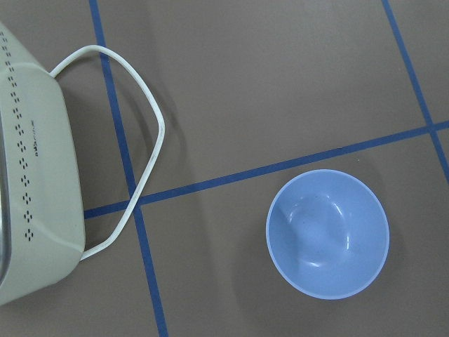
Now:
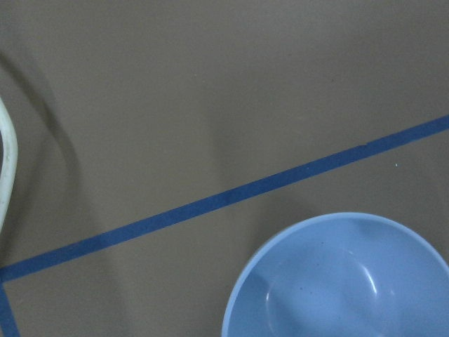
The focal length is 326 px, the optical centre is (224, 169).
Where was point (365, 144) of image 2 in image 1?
[341, 148]
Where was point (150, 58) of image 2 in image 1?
[228, 94]
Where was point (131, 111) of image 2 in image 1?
[217, 120]
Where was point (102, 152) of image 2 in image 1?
[200, 140]
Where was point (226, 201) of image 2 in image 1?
[264, 172]
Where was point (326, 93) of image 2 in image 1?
[320, 119]
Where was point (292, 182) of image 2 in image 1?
[300, 164]
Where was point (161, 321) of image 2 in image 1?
[225, 234]
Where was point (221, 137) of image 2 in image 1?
[263, 137]
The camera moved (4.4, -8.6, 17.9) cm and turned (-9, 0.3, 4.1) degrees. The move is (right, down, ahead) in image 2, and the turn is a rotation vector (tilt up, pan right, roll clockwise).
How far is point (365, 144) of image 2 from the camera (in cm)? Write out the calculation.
Same point in image 1: (341, 148)
Lens distortion: small
Corrected for the turn = (341, 148) rotated by (9, -0.3, -4.1) degrees = (338, 87)
Parallax in y = 87 - 144 = -57 px
Pixels from centre = 87 - 169 = -82 px
Depth = (focal length · move down - pixels from centre · move ahead) / parallax = (326 · (-8.6) - (-82) · 17.9) / (-57) = (-2803.6 - (-1467.8)) / (-57) = -1335.8 / (-57) = 23.4 cm
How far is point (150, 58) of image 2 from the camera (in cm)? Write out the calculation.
Same point in image 1: (228, 94)
Lens distortion: small
Corrected for the turn = (228, 94) rotated by (9, -0.3, -4.1) degrees = (219, 38)
Parallax in x = 219 - 150 = 69 px
Pixels from centre = 219 - 224 = -5 px
Depth = (focal length · move right - pixels from centre · move ahead) / parallax = (326 · 4.4 - (-5) · 17.9) / 69 = (1434.4 - (-89.5)) / 69 = 1523.9 / 69 = 22.1 cm
